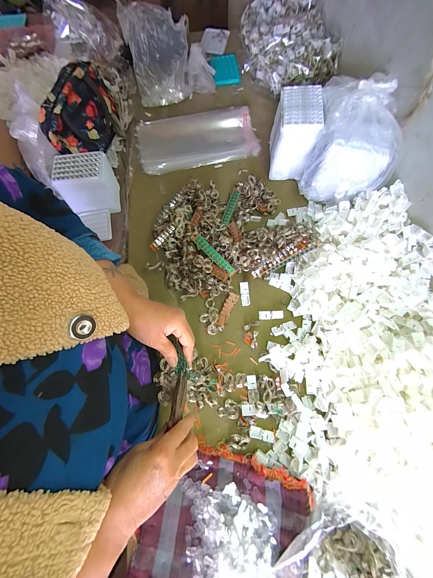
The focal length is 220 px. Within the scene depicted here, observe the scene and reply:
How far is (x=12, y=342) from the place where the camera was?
0.177 meters

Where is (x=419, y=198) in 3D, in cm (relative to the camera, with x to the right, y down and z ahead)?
(42.8, -19.0, 47.0)

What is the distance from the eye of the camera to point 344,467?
16.13 inches

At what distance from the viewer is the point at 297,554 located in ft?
1.070

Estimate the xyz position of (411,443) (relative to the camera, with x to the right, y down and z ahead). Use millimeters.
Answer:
(326, 258, 372)

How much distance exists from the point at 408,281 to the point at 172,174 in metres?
0.633

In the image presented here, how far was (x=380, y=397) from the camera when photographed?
1.295 feet

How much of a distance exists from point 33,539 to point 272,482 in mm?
369

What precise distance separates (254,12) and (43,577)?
1.280 m

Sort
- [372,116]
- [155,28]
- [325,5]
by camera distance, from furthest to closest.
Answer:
[325,5] > [155,28] > [372,116]

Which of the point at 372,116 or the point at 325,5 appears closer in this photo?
the point at 372,116

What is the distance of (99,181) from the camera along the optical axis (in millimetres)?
555

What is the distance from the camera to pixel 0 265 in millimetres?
174

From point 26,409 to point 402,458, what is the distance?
0.542m

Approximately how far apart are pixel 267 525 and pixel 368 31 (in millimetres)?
1120

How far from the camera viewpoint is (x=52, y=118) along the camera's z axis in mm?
533

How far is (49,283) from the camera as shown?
19.8 cm

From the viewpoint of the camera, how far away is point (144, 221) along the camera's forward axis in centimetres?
59.9

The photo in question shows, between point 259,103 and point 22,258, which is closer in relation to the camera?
point 22,258

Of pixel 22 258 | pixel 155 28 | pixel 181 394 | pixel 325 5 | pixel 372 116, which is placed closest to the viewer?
pixel 22 258

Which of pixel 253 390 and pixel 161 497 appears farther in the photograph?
pixel 253 390

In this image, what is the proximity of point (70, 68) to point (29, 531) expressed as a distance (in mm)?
879

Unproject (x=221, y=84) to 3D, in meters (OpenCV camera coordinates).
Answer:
(0.016, -0.662, 0.722)
